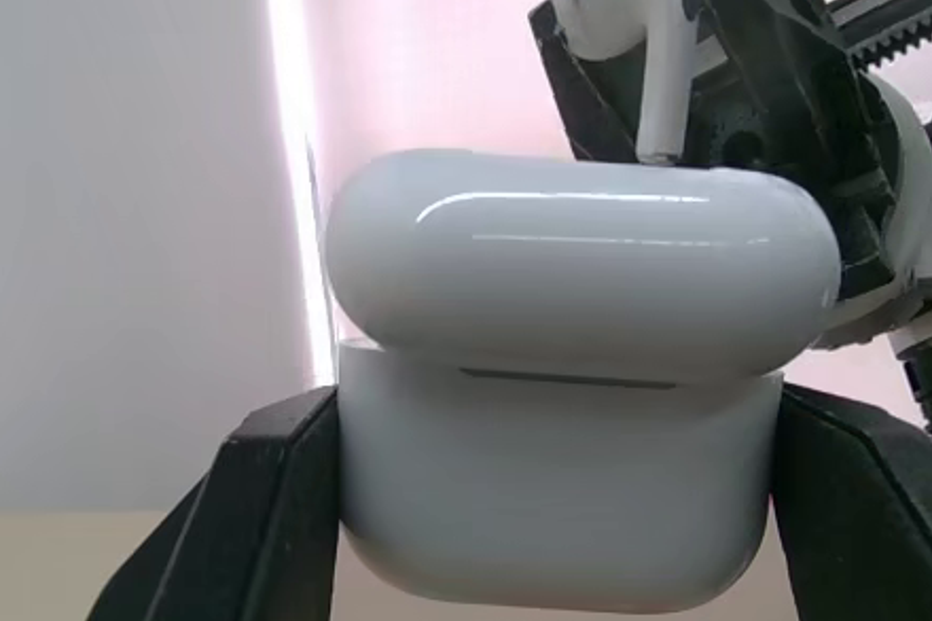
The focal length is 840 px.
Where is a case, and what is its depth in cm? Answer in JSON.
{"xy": [570, 401], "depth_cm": 8.8}
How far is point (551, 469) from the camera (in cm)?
8.9
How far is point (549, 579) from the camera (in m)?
0.092
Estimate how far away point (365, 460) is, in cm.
9.3
